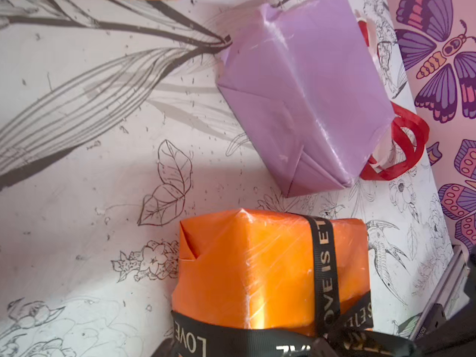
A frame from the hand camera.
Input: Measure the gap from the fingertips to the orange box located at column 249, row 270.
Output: 0.039 metres
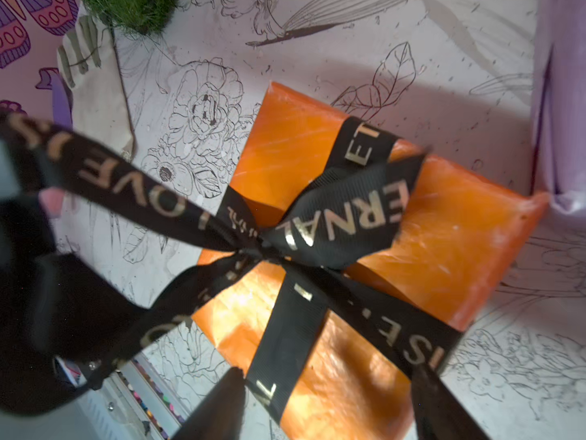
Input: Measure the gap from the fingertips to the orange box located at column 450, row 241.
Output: 0.063 metres
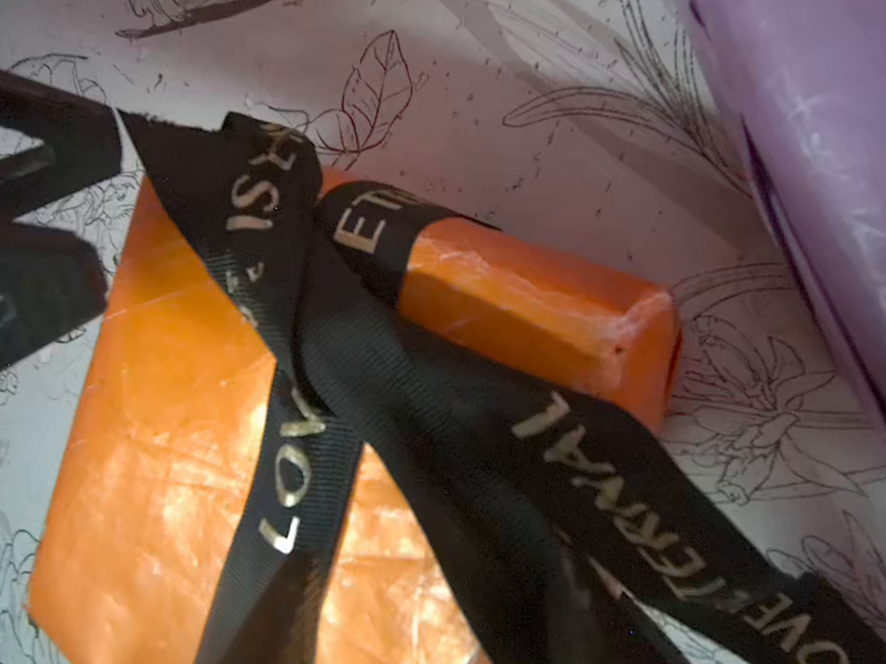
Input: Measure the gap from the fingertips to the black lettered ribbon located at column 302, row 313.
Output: 0.050 metres
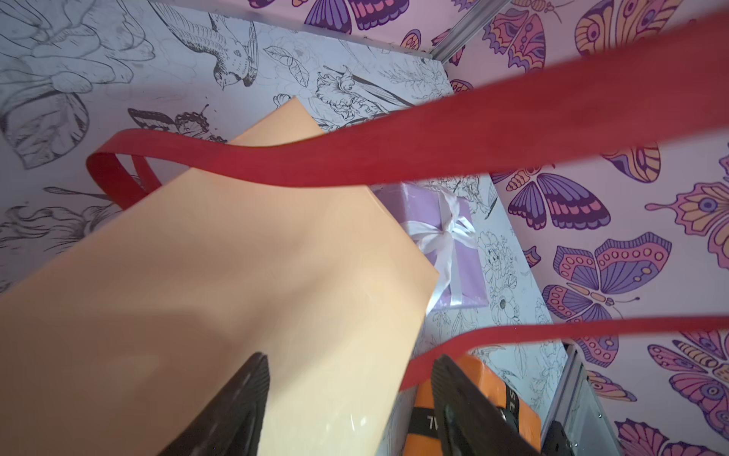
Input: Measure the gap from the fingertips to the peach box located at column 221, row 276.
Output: 0.069 metres
